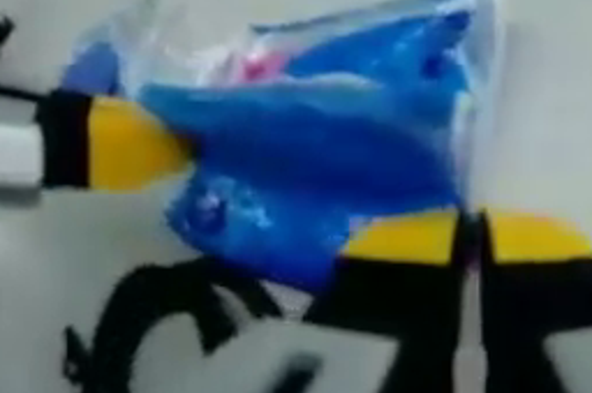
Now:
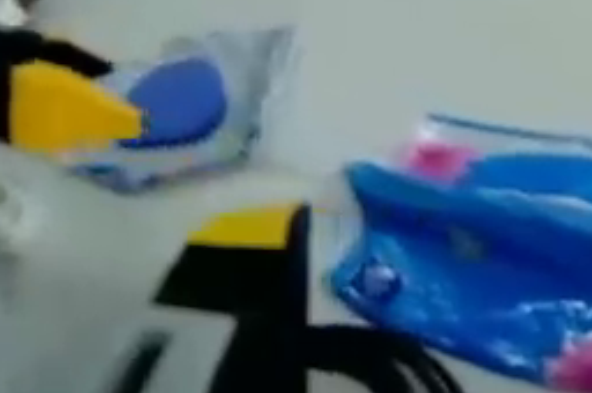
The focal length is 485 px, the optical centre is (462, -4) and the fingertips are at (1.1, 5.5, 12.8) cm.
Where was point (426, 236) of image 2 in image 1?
[245, 155]
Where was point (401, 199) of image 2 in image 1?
[207, 122]
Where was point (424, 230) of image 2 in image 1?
[241, 148]
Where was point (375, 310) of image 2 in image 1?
[206, 240]
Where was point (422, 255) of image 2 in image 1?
[243, 176]
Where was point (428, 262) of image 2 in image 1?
[244, 178]
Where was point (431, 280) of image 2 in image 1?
[247, 198]
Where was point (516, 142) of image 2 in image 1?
[331, 29]
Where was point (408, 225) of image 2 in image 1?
[227, 147]
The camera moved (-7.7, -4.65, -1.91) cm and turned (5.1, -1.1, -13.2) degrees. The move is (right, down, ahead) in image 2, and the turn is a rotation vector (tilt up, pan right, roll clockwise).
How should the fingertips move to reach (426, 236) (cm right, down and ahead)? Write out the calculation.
In image 1: (245, 155)
Lens distortion: too large to triangulate
Depth by eye ≈ 17.4 cm
Right of the camera ≈ -1.4 cm
Down from the camera ≈ 9.5 cm
From the fingertips = (right, down, depth) − fingertips = (-1.4, 9.5, 17.4) − (1.1, 5.5, 12.8) = (-2.5, 4.0, 4.6) cm
Between the fingers? no
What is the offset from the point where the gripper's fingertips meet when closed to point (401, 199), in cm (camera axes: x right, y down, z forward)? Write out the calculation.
In image 1: (207, 122)
Lens distortion: too large to triangulate
Depth by eye ≈ 17.2 cm
Right of the camera ≈ -2.4 cm
Down from the camera ≈ 7.7 cm
From the fingertips = (right, down, depth) − fingertips = (-2.4, 7.7, 17.2) − (1.1, 5.5, 12.8) = (-3.5, 2.2, 4.4) cm
Between the fingers? no
